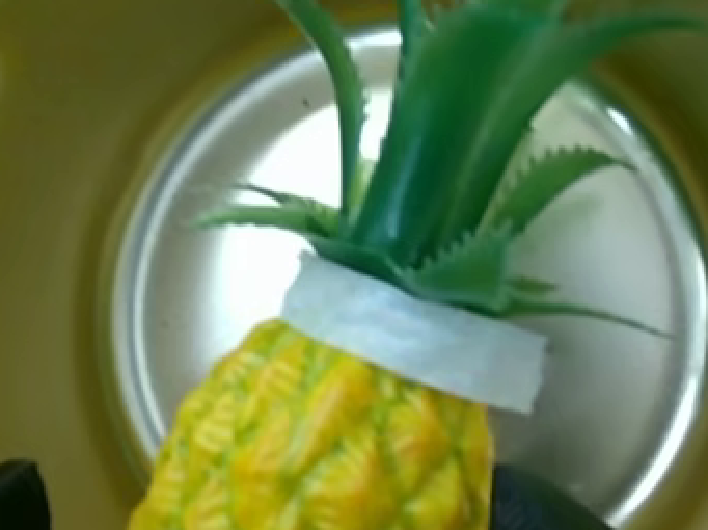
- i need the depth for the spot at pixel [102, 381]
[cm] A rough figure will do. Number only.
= 17
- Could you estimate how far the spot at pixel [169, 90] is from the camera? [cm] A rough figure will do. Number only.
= 17
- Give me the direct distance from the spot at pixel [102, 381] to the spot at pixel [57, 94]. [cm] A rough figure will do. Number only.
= 6
